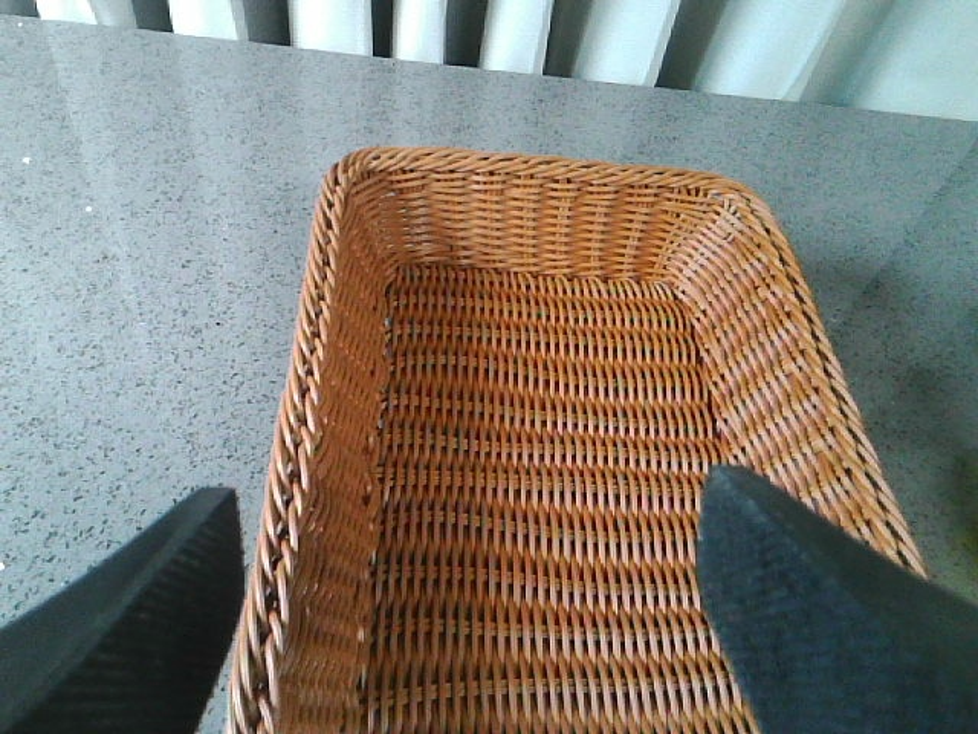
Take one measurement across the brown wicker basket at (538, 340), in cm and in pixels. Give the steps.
Actual size ≈ 24.2 cm
Edges: (274, 441), (867, 441)
Size in pixels = 867 − 274 = 593 px
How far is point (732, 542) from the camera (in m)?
0.10
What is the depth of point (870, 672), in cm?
7.1
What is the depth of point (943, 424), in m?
0.42
